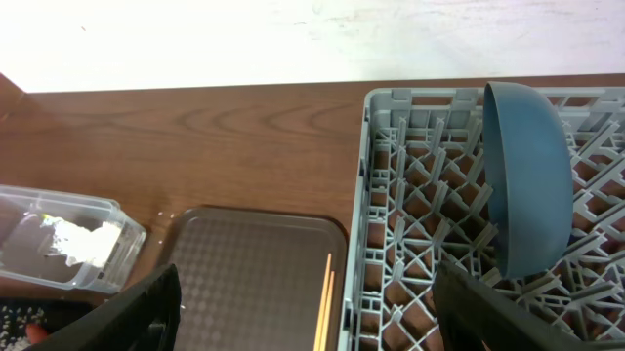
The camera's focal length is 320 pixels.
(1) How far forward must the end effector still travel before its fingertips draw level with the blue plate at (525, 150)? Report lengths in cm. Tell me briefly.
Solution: Around 15.6 centimeters to go.
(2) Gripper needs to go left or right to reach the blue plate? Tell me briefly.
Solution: Right for the blue plate.
